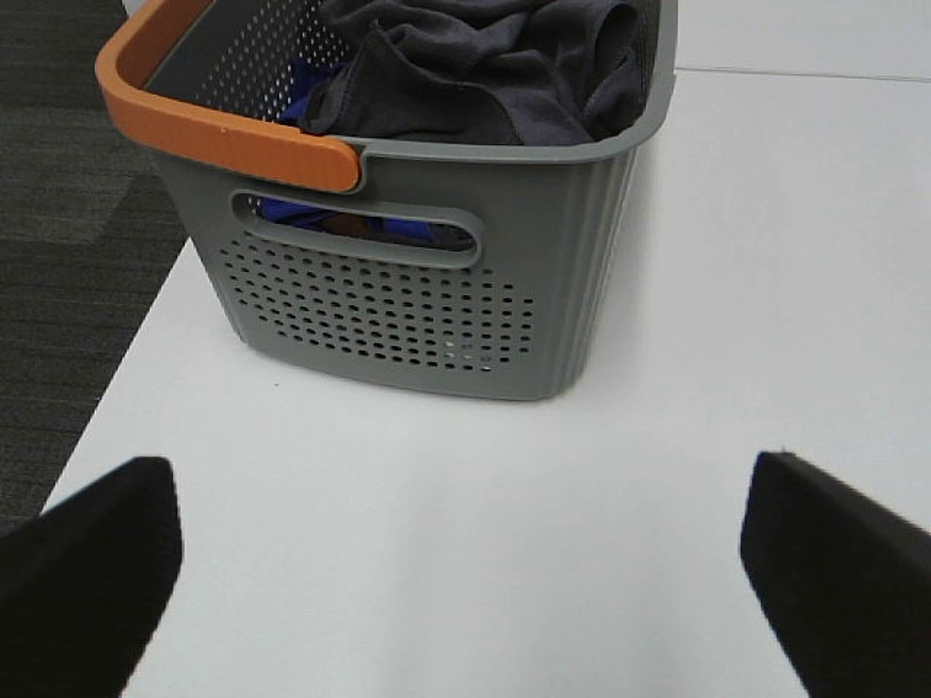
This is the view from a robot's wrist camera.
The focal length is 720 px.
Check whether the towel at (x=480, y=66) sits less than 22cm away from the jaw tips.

Nope.

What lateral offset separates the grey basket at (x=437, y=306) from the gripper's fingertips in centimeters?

left: 1.0

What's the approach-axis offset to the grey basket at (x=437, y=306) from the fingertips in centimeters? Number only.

24.6

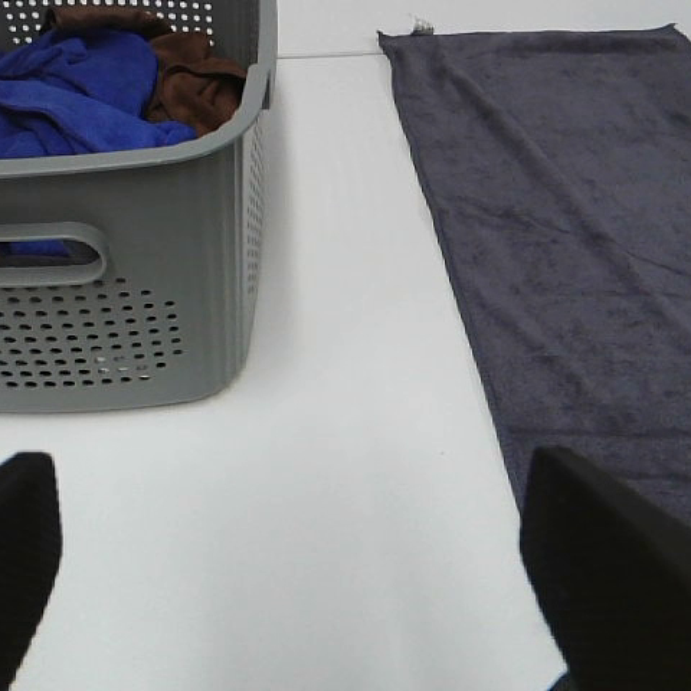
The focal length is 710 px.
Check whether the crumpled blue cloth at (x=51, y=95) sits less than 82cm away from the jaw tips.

Yep.

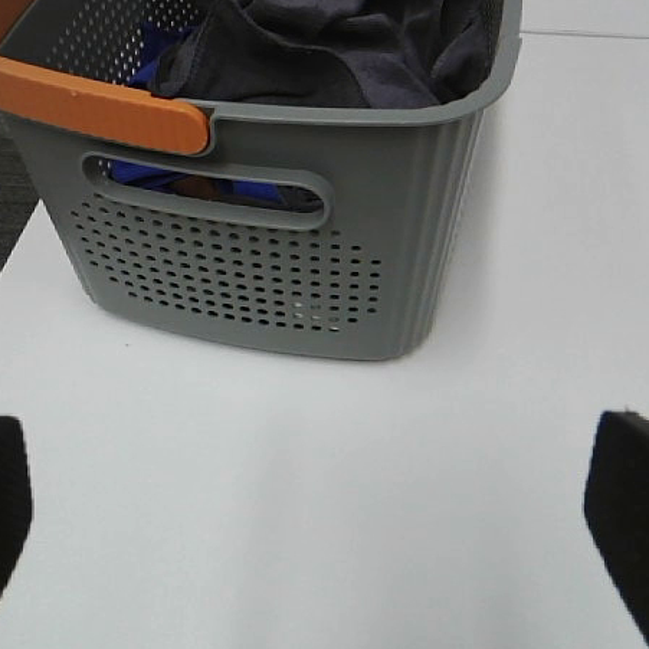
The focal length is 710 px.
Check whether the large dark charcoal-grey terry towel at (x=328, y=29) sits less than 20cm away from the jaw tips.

Nope.

